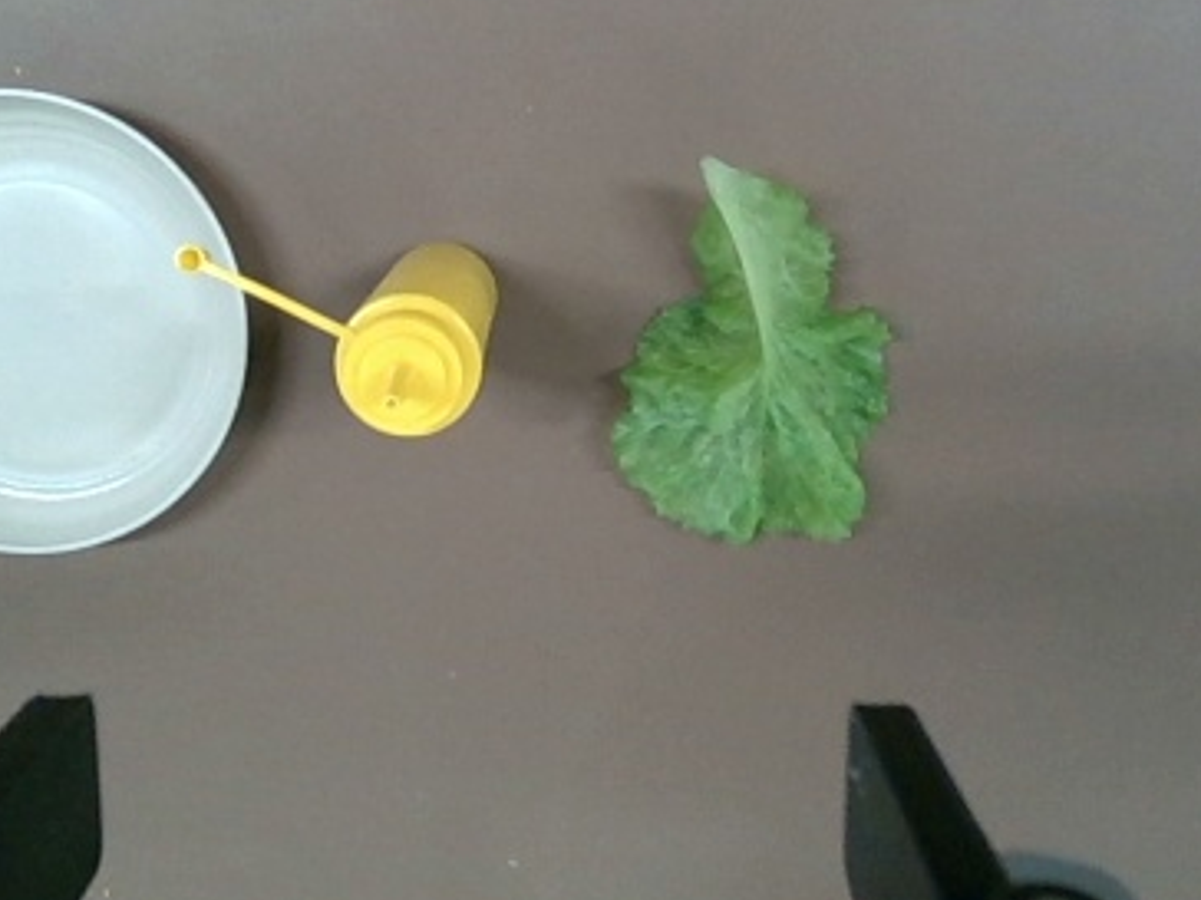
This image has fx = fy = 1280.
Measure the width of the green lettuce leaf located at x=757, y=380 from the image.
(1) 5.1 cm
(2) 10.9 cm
2
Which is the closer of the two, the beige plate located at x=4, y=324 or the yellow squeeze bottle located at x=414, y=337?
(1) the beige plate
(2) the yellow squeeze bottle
2
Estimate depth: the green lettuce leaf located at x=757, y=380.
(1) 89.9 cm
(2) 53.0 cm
2
